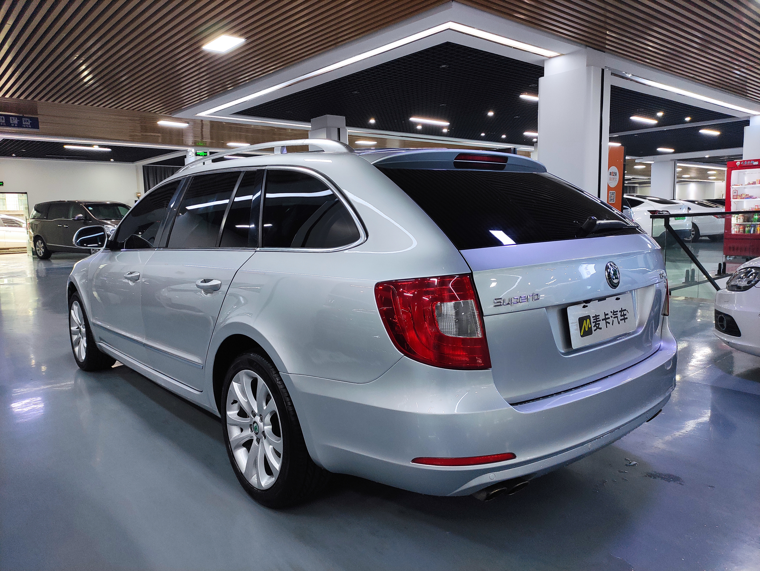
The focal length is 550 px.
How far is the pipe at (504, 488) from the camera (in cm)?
173.7
